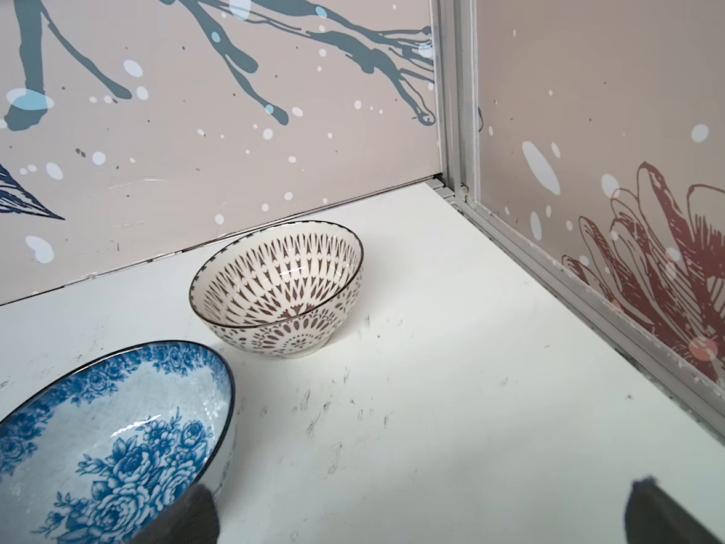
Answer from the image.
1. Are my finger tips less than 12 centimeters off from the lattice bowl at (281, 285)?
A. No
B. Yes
A
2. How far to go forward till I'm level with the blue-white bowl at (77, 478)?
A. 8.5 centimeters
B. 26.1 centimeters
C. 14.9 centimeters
A
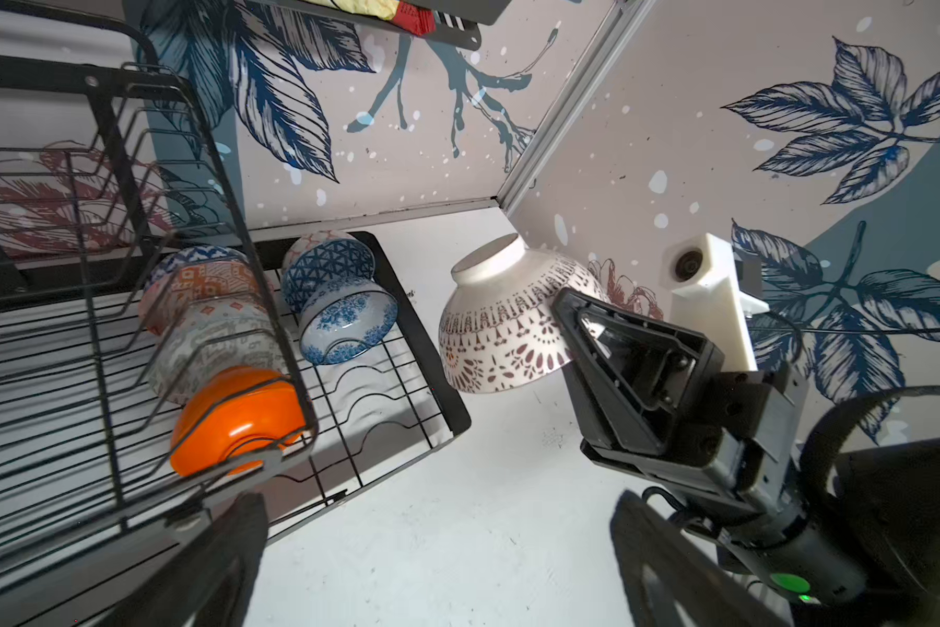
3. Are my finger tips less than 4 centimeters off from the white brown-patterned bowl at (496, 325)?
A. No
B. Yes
A
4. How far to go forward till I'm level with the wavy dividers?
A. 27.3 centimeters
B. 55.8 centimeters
A
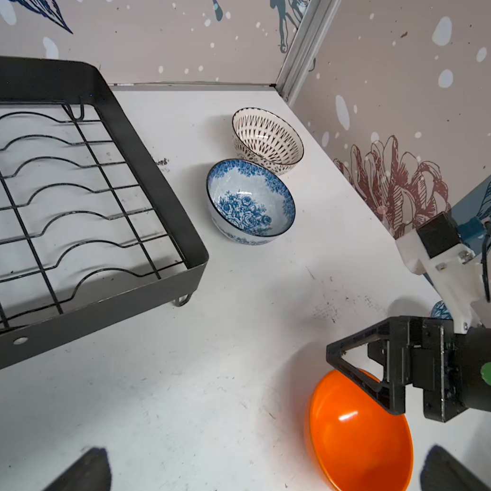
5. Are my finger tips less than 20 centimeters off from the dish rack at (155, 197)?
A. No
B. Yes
A
